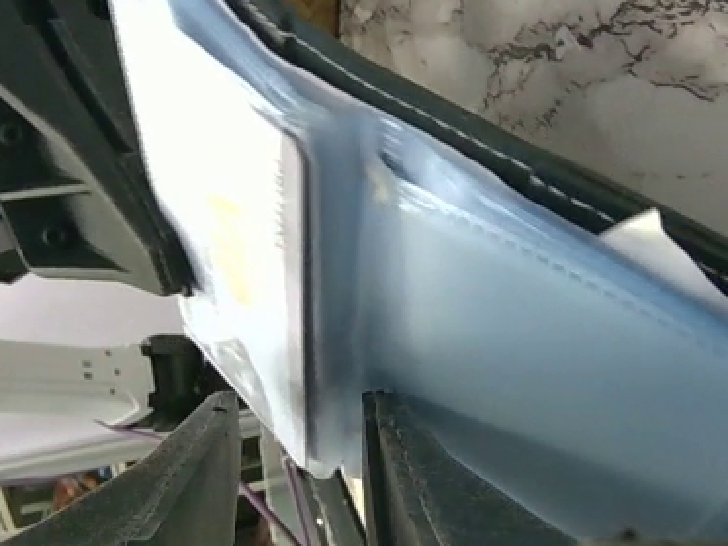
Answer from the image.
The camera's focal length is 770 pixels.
Compute the depth of pixel (198, 122) in camera coordinates.
A: 129 millimetres
B: 193 millimetres
Answer: A: 129 millimetres
please estimate depth for pixel (108, 539)
A: 78 millimetres
B: 53 millimetres
C: 114 millimetres
Answer: A: 78 millimetres
Which of pixel (468, 325) or pixel (87, 384) is the shorter distance from the camera?
A: pixel (87, 384)
B: pixel (468, 325)
Answer: B: pixel (468, 325)
Need depth of pixel (194, 359) from the camera.
A: 724 millimetres
B: 465 millimetres
Answer: A: 724 millimetres
